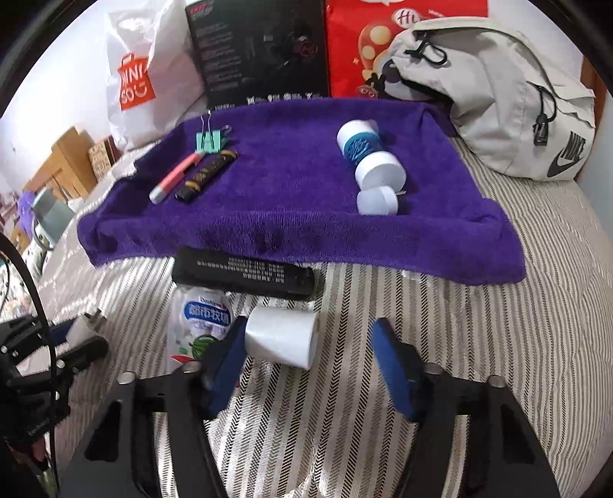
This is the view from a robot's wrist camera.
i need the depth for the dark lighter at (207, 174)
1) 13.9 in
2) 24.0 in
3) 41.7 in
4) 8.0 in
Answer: 4
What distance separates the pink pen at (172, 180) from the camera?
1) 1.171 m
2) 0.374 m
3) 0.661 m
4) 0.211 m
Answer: 4
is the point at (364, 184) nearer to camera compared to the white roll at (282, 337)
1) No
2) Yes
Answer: 1
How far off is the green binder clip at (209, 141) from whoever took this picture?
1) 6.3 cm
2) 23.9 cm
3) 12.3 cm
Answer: 2
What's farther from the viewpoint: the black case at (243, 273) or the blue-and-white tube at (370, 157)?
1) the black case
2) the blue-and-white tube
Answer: 2
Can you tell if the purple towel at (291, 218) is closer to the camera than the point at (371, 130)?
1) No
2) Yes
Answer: 2
